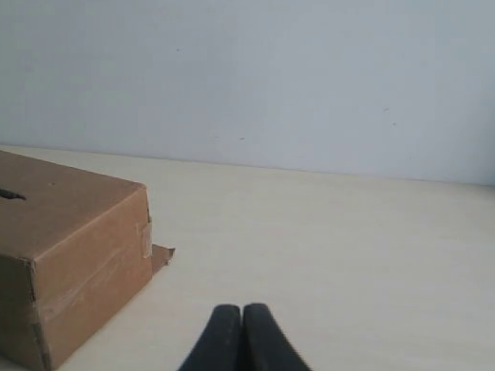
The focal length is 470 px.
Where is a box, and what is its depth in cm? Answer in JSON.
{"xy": [44, 250], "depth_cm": 32.1}
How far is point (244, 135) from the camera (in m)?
0.679
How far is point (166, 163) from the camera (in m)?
0.716
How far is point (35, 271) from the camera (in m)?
0.316
